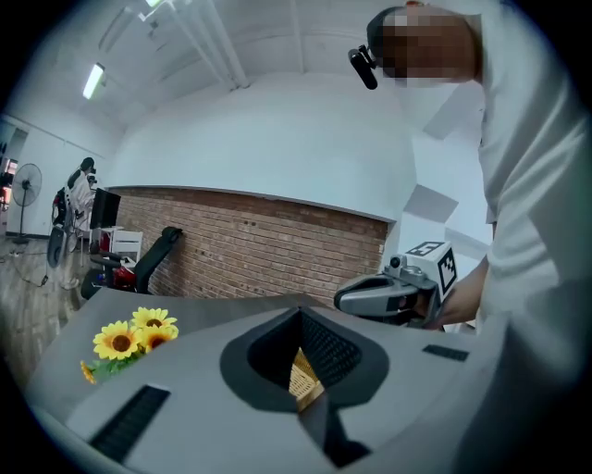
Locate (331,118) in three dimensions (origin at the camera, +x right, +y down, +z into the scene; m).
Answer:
(0.298, -1.020, 0.969)

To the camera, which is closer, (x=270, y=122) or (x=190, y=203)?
(x=270, y=122)

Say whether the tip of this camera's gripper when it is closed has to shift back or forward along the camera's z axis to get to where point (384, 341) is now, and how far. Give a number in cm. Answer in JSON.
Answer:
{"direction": "back", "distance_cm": 5.9}

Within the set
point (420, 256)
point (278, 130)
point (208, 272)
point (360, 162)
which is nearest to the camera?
point (420, 256)

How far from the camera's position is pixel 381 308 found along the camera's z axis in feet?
0.47

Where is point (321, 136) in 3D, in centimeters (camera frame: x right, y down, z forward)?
(19.6, -80.7, 96.5)

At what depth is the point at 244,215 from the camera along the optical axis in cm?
114.1

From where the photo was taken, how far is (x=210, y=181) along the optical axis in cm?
105.2

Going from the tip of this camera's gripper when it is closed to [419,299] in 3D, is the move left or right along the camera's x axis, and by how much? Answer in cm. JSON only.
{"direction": "right", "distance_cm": 15.6}

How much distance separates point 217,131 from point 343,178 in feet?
4.26

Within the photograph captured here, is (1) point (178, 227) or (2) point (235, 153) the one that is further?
(1) point (178, 227)

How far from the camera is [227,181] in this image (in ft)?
3.38

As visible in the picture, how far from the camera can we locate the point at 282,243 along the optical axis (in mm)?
1095

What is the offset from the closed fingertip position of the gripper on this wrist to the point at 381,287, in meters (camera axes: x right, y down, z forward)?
(0.104, 0.013, 0.053)

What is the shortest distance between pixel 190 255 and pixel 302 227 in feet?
3.74

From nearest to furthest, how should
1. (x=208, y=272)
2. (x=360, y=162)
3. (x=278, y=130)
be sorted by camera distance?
(x=360, y=162)
(x=278, y=130)
(x=208, y=272)

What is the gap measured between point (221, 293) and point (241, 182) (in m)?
0.97

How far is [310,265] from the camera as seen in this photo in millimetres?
1061

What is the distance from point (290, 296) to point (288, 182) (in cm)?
80.3

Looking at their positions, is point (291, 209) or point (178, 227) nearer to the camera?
point (291, 209)

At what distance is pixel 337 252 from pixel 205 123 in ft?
6.27

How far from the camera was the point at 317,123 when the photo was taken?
97.7cm

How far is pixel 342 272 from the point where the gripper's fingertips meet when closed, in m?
1.01

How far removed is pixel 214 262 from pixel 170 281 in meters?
0.71

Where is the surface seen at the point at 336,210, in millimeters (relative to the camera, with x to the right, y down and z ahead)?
(307, -211, 1059)

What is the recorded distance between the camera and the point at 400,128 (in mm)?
903

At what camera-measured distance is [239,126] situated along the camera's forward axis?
1.06 meters
